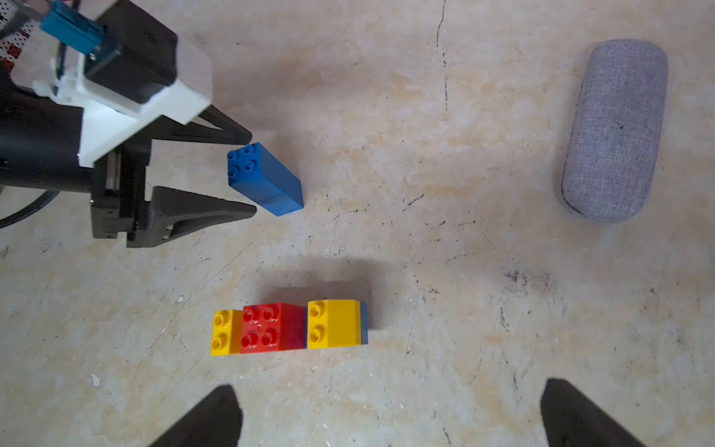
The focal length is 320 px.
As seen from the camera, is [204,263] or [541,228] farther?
[204,263]

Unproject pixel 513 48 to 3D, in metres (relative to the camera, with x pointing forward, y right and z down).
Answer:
(0.334, 0.172, -0.179)

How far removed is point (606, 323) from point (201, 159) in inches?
18.09

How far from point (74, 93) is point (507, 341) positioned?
336mm

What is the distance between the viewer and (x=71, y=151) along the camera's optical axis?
8.59 inches

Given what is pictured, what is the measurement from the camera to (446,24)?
0.373 metres

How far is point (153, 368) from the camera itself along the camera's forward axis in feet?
1.145

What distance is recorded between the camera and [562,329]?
0.241 meters

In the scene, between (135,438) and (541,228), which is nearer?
(541,228)

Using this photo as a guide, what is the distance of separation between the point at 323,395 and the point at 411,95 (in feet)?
0.989

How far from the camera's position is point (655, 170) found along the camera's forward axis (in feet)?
0.832

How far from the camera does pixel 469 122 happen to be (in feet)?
1.061

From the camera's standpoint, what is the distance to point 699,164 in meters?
0.244

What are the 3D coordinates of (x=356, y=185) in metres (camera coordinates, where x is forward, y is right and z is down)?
(0.341, 0.001, -0.038)

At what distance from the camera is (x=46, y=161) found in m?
0.214

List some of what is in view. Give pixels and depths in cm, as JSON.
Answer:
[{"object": "grey fabric case", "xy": [614, 128], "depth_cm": 23.8}]

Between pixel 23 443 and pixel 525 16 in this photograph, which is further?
pixel 23 443

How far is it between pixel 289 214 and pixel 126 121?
0.169 m
